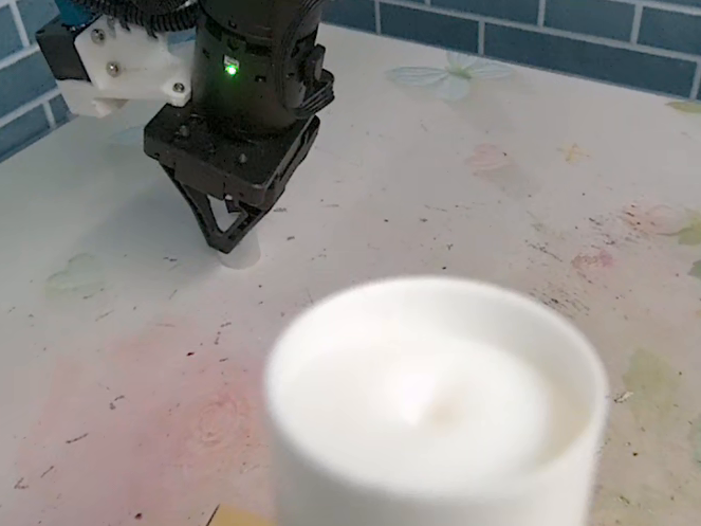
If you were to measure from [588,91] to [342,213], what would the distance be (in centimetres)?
26.3

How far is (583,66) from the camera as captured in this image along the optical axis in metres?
0.69

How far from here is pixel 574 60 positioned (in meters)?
0.69

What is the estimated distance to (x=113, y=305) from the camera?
1.474 ft

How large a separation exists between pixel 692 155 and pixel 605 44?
0.600 feet

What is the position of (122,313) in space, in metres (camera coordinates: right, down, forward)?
(-0.136, 0.029, 0.443)

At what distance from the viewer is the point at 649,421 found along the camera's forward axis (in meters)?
0.35

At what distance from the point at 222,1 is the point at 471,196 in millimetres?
244

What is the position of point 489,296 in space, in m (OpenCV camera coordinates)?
(0.011, 0.003, 0.055)

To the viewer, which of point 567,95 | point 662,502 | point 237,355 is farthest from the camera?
point 567,95

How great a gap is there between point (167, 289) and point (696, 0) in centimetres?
49.7

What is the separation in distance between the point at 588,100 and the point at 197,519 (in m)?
0.45

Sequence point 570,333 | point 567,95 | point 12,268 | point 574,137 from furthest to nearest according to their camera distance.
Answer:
point 567,95, point 574,137, point 12,268, point 570,333

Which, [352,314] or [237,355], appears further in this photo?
[237,355]

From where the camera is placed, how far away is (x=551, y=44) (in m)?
0.69

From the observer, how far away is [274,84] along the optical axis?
1.130ft

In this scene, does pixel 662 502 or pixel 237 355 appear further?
pixel 237 355

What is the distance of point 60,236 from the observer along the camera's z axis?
1.649 ft

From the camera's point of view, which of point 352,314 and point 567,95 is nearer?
point 352,314

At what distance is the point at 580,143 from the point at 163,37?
12.94 inches

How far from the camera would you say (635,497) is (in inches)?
12.78

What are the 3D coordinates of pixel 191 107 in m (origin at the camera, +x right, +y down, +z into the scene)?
(-0.081, -0.075, 0.376)

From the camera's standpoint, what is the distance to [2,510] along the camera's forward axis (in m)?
0.35
